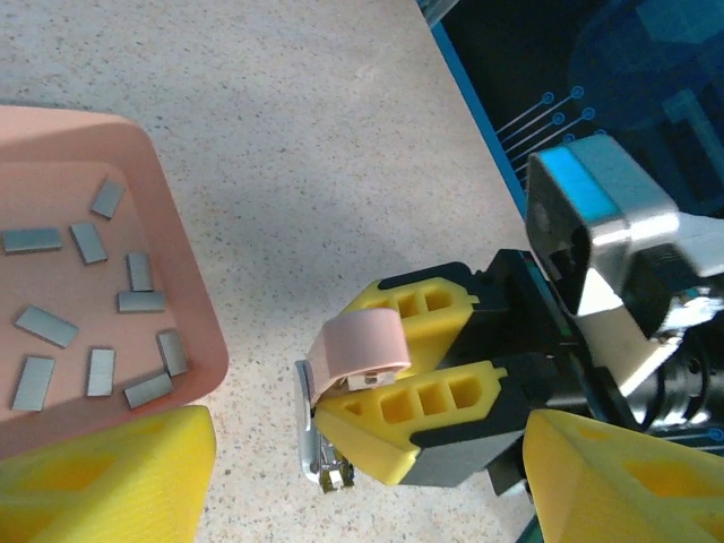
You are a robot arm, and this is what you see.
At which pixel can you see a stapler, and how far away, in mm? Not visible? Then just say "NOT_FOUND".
(360, 345), 130 millimeters
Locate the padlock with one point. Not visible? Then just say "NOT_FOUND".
NOT_FOUND
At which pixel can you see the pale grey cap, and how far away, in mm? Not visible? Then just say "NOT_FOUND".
NOT_FOUND
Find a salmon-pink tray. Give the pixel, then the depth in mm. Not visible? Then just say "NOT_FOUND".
(187, 306), 275 millimeters
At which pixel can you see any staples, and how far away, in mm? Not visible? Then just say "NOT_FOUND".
(48, 326), 237 millimeters
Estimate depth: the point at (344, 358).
It's 131 millimeters away.
